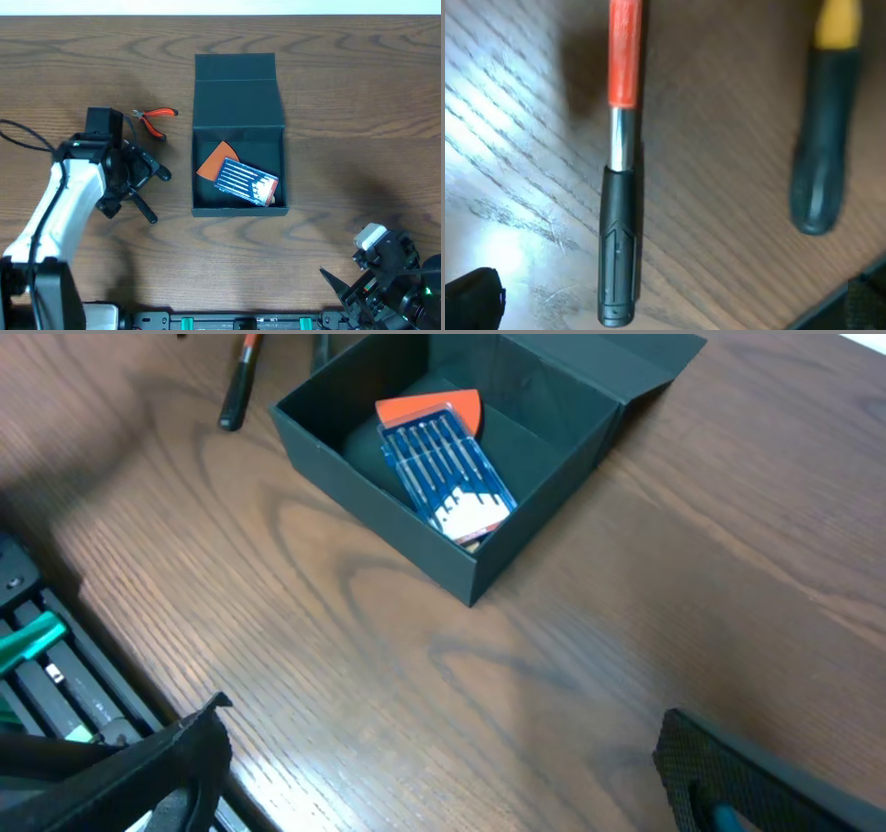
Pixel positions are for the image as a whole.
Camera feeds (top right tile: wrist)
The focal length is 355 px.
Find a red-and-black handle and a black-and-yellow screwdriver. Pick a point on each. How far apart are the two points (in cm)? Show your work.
Red-and-black handle: at (619, 205), depth ≈ 13.5 cm
Black-and-yellow screwdriver: at (826, 111), depth ≈ 12.9 cm
Offset in the image plane ≈ 8.4 cm
Depth offset = 13.5 − 12.9 = 0.6 cm
Total distance = √(offset in the image plane² + depth offset²) = √(8.4² + 0.6²) = 8.4 cm
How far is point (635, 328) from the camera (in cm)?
17.9
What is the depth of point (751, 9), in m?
0.124
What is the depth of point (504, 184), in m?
0.138
